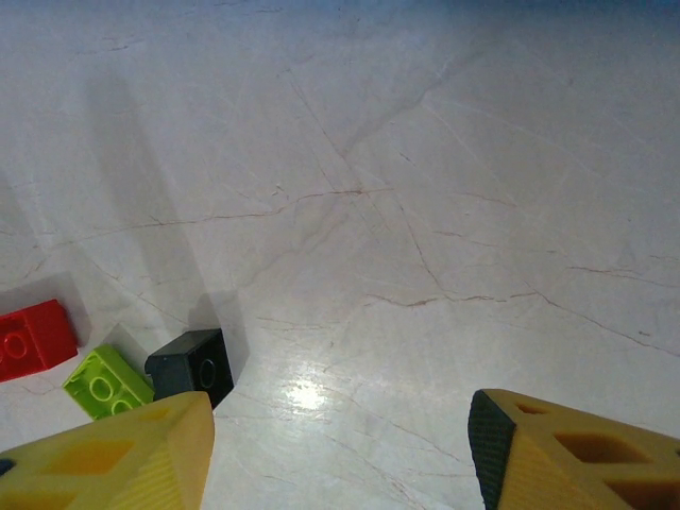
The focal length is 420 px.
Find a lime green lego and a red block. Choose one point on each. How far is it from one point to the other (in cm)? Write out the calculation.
Lime green lego: at (104, 387), depth ≈ 21.3 cm
Red block: at (38, 340), depth ≈ 19.9 cm
Offset across the image ≈ 3.6 cm
Depth offset = 21.3 − 19.9 = 1.4 cm
Distance = √(offset across the image² + depth offset²) = √(3.6² + 1.4²) = 3.9 cm
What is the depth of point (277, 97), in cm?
17.5
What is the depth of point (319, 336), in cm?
19.0
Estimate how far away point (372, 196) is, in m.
0.174
